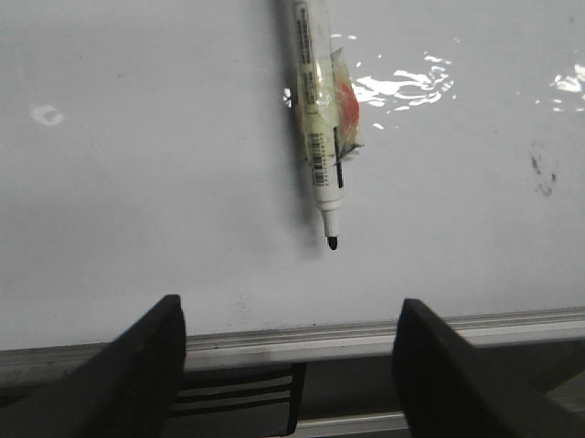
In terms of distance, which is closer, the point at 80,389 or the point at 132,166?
the point at 80,389

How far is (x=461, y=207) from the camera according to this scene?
0.23 m

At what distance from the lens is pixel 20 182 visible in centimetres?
20.6

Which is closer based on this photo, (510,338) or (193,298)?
(193,298)

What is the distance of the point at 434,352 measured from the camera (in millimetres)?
91

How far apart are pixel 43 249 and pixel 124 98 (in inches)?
3.25

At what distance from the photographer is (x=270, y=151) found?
0.709ft

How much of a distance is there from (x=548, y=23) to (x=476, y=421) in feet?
0.68

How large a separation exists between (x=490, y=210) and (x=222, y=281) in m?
0.14

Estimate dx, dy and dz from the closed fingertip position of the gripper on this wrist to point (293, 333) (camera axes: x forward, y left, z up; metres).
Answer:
(0.128, -0.001, -0.039)

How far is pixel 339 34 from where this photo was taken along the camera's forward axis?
0.674ft

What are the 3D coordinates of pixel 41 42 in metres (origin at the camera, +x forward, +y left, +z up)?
(0.193, 0.107, 0.067)

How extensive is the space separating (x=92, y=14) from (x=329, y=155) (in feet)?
0.38

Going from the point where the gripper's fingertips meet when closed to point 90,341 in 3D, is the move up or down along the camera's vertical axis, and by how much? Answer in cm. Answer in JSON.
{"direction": "down", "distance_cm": 3.9}

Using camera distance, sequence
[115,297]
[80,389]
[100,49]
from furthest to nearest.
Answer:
[115,297]
[100,49]
[80,389]

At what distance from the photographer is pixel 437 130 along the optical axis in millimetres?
222

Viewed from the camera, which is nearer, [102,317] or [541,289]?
[102,317]

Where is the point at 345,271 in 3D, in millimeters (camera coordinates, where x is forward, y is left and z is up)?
(237, -27, -37)

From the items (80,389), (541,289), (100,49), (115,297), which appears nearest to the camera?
(80,389)

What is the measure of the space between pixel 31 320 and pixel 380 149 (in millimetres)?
192

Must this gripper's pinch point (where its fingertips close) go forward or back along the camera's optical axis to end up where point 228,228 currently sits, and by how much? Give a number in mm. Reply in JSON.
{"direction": "forward", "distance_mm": 107}

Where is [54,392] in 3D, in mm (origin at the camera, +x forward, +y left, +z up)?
(70, 37, -30)

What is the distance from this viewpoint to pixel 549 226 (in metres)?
0.24

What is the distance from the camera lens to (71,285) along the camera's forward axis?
0.728ft

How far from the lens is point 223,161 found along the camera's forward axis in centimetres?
21.4

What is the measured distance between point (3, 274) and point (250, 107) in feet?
0.47

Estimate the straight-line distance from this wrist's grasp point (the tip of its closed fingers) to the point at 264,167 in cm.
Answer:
11.3
